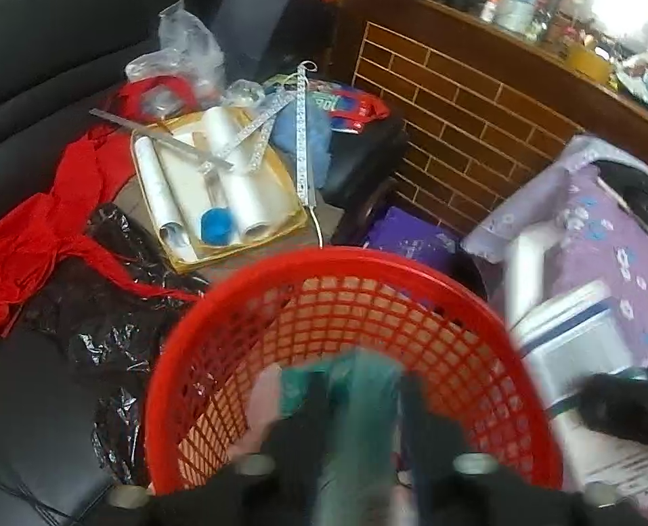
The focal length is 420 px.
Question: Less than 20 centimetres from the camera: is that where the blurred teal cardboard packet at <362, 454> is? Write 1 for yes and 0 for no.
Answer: 1

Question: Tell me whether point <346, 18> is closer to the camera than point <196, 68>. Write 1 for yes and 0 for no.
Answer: 0

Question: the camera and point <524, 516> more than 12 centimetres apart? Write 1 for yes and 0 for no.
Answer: 0

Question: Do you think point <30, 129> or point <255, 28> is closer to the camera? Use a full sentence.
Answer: Of point <30, 129> and point <255, 28>, the one in front from the camera's view is point <30, 129>.

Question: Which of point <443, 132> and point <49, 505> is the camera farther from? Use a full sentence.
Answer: Of the two, point <443, 132> and point <49, 505>, the farther is point <443, 132>.

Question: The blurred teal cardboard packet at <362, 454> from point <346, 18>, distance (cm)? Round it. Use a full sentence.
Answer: From the blurred teal cardboard packet at <362, 454> to point <346, 18> it is 114 centimetres.

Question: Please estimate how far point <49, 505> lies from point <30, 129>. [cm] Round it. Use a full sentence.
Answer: Point <49, 505> and point <30, 129> sit about 67 centimetres from each other.

